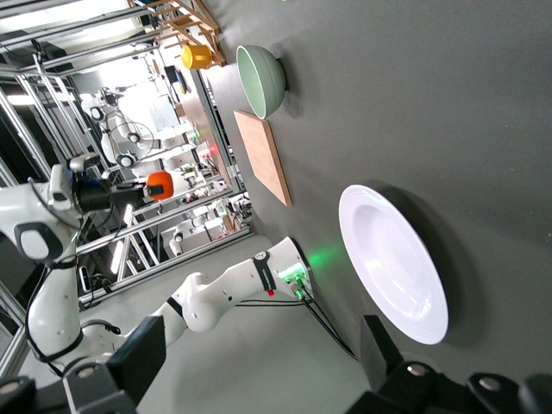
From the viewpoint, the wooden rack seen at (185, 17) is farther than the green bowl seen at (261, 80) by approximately 46.6 cm.
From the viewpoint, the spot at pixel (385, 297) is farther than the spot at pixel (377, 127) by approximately 10.0 cm.
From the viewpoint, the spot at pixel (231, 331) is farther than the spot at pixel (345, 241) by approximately 60.5 cm.
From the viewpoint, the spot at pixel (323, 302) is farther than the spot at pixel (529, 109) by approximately 81.2 cm.
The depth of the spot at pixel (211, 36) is 95.9 cm.
